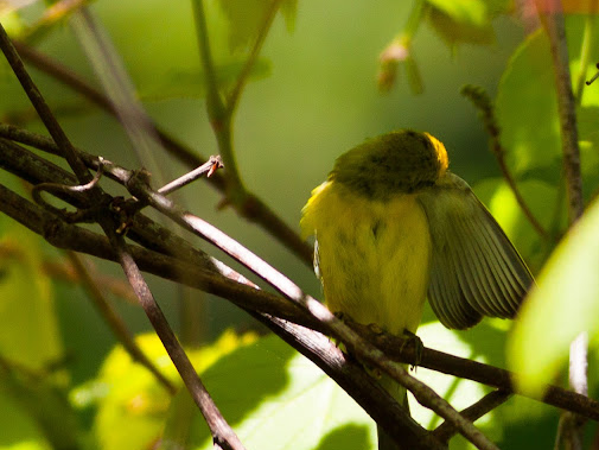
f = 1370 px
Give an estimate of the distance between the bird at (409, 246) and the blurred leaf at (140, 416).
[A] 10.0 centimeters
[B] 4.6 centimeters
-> A
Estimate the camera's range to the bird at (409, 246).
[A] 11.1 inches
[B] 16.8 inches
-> B
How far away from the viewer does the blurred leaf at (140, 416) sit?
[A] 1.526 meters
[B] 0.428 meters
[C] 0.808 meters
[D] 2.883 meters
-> B
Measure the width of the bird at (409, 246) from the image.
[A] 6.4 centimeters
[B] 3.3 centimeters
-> A
